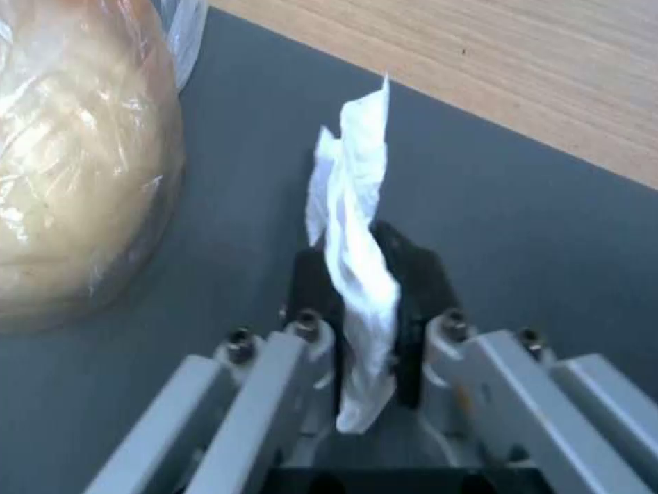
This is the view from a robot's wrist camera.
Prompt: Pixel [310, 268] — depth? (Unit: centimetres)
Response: Depth: 10.0 centimetres.

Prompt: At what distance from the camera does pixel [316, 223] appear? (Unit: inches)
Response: It's roughly 5.2 inches from the lens.

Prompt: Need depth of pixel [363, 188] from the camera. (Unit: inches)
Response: Roughly 4.4 inches.

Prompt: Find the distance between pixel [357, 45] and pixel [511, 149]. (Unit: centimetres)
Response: Best guess: 9.1 centimetres.

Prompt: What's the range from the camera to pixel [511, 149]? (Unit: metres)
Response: Depth: 0.168 metres.

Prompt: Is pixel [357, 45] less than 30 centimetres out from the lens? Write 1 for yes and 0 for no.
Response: 1

